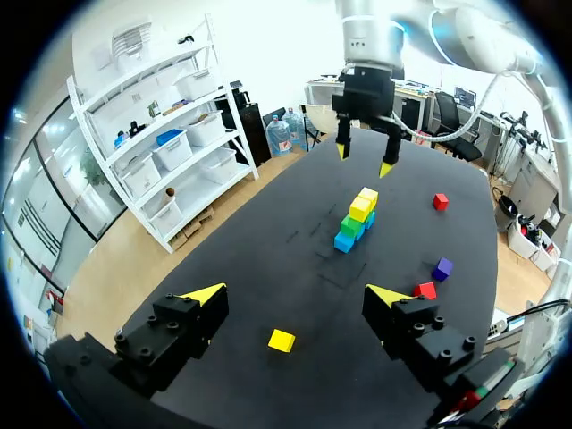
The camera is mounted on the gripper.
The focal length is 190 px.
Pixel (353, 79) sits 22cm from the camera.
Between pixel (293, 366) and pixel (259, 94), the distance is 242cm.
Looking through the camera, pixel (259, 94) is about 188cm away.
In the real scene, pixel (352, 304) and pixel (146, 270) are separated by 179cm, point to point.
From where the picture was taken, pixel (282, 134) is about 194cm away.
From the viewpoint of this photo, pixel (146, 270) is 127cm away.
